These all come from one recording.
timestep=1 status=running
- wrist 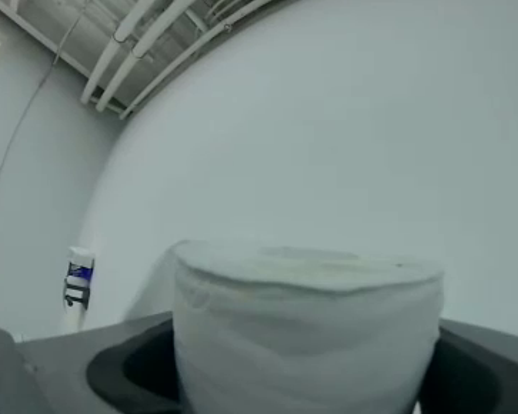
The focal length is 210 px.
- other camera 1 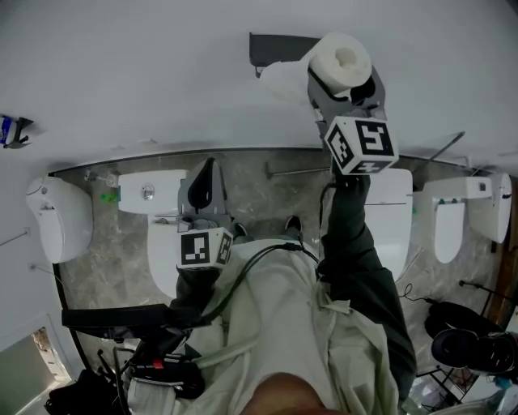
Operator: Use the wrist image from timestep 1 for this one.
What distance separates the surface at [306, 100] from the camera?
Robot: approximately 413 millimeters
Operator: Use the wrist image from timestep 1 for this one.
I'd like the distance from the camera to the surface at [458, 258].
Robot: approximately 161 millimeters
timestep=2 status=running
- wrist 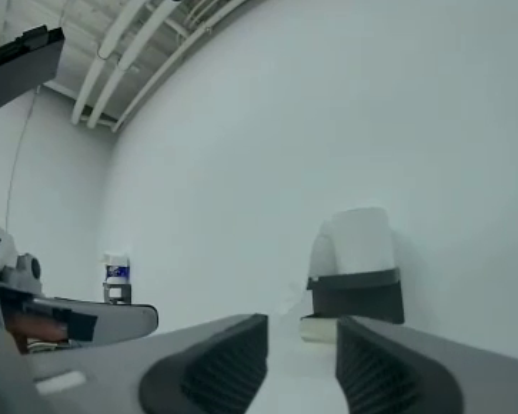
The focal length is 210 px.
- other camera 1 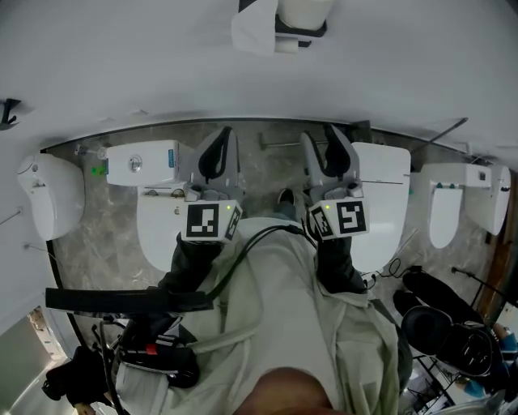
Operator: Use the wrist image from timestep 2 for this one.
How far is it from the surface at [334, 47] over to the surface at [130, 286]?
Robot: approximately 1248 millimeters
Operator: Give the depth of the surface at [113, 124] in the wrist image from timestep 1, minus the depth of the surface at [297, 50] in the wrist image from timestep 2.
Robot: 1329 millimeters
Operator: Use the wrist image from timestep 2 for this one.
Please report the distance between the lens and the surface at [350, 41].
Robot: approximately 480 millimeters
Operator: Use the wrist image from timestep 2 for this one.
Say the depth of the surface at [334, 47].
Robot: approximately 512 millimeters
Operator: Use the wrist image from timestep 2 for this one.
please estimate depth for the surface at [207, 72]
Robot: approximately 1003 millimeters
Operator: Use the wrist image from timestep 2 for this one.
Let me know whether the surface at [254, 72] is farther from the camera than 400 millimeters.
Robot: yes
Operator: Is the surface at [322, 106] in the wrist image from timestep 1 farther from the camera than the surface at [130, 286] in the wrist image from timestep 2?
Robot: no
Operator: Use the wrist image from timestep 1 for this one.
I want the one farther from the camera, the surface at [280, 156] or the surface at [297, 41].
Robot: the surface at [297, 41]
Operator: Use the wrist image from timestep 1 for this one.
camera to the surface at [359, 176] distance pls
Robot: approximately 273 millimeters
